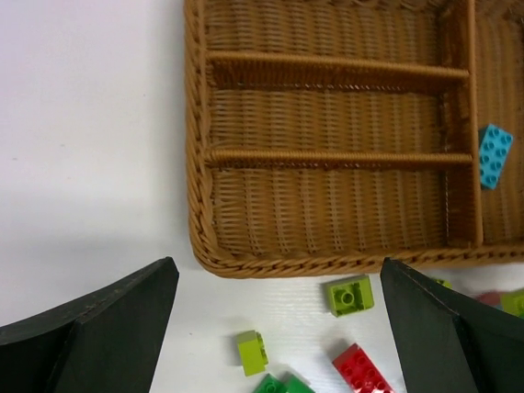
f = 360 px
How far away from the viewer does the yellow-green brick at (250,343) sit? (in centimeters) around 33.4 cm
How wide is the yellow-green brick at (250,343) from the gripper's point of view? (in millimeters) around 23 mm
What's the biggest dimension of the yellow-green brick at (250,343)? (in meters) around 0.041 m
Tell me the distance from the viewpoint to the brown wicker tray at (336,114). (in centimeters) around 38.0 cm
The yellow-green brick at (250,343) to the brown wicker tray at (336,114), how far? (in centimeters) around 24.7 cm
